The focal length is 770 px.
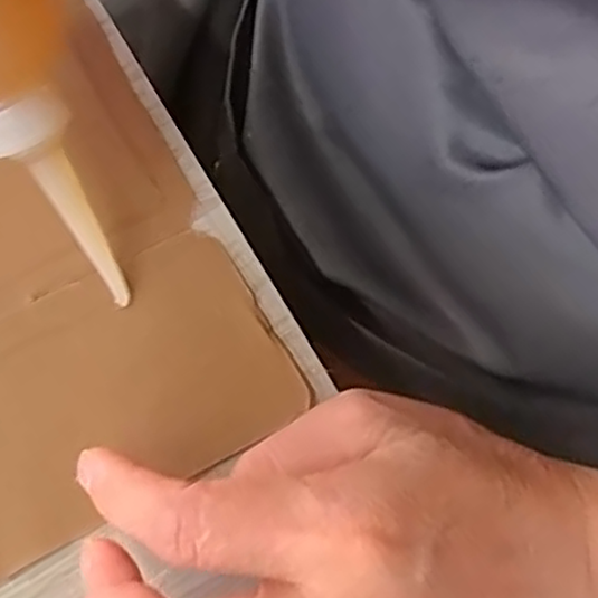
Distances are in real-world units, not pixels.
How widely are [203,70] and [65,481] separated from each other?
0.254 meters

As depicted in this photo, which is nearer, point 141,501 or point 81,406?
point 141,501

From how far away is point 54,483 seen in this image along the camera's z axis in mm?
250

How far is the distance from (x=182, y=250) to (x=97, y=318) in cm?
3.9

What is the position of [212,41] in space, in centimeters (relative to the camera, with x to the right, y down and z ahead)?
(-4.9, -14.7, 42.1)

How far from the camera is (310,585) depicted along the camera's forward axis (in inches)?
7.91

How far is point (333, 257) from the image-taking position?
332mm

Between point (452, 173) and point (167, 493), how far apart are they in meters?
0.153

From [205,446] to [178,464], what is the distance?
0.010 meters

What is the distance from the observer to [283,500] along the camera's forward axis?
0.662 feet

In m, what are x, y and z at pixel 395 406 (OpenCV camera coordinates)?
(0.026, 0.029, 0.238)

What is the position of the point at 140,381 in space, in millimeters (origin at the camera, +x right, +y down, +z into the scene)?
(-55, 27, 265)

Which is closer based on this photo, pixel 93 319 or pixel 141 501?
pixel 141 501

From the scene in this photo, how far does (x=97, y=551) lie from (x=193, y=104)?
0.270 metres

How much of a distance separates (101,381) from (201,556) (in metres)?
0.084

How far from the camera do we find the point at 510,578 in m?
0.224

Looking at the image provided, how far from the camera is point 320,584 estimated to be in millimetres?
200

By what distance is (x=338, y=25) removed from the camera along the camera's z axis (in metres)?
0.311

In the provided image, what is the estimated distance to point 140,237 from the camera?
0.909ft

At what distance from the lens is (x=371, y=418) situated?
0.230 m
